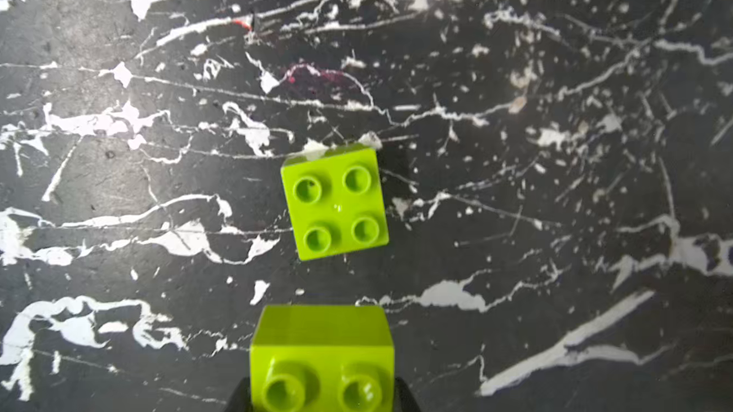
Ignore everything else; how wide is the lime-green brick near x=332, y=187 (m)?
Close to 0.030 m.
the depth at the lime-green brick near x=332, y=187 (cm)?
Around 11.8 cm.
